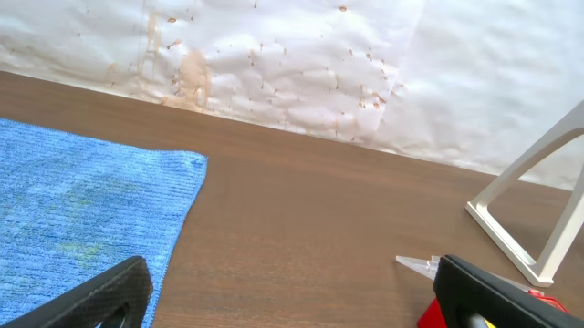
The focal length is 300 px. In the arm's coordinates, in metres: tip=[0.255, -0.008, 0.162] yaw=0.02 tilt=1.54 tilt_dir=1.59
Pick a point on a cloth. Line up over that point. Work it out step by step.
Cloth: pixel (74, 219)
Going straight down, the gripper lands: below the image
Gap right in the image ≈ -0.185 m
Gap up in the image ≈ 0.147 m
Image right, in the arm's axes = (cos(yaw), sin(yaw)) = (cos(0.02), sin(0.02)) = (1.000, 0.020)
Image up, in the arm's axes = (-sin(yaw), cos(yaw)) = (-0.020, 1.000)
Move = gap right × image right + gap up × image up = -0.185 × (1.000, 0.020) + 0.147 × (-0.020, 1.000) = (-0.188, 0.143) m
Goal = tip + move = (0.255, -0.008) + (-0.188, 0.143) = (0.067, 0.135) m
Distance to move = √((-0.188)² + 0.143²) = 0.236 m
Lined up before the move (within 0.02 m)? 0.236 ≥ 0.02, so no
